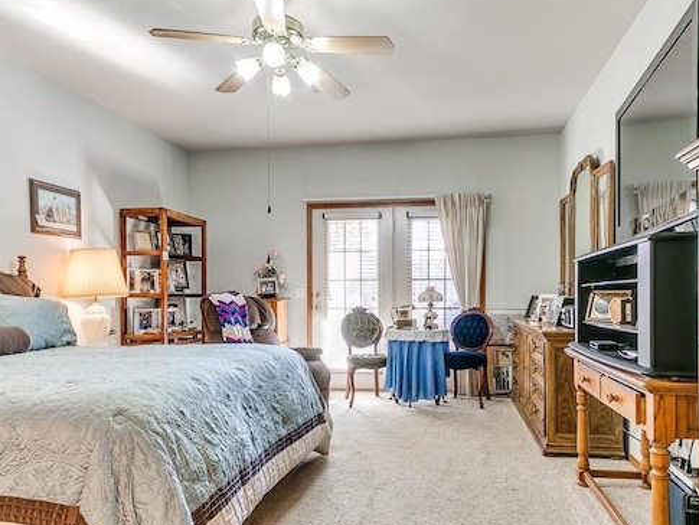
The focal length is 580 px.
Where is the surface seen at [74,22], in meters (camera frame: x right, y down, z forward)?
(-1.55, -1.35, 3.17)

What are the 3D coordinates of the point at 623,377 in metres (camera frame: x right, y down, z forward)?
(1.01, 0.42, 2.24)

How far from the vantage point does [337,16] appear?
125 inches

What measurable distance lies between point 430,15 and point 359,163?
316 centimetres

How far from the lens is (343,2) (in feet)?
9.91

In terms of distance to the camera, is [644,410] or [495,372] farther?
[495,372]

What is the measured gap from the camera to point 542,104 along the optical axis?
5000mm

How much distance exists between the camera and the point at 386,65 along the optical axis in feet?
13.1

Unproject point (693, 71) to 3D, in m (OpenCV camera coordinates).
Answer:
(1.21, -0.67, 2.13)

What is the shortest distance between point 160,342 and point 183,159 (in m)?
2.39

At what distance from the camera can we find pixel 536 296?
5.82 metres

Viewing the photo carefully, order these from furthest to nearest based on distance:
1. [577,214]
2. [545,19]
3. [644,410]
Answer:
[577,214], [545,19], [644,410]

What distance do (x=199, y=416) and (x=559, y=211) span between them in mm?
4660

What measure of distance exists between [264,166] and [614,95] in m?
3.74

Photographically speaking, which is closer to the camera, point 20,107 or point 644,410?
point 644,410

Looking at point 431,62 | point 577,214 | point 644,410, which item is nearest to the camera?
point 644,410

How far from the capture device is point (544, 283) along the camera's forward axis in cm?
607

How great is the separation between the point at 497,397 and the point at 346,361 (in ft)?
5.00

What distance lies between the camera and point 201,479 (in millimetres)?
1923

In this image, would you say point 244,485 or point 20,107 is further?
point 20,107

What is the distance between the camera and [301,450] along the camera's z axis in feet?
10.2

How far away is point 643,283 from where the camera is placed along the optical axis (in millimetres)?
2155

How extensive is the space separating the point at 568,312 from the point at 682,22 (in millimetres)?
2491
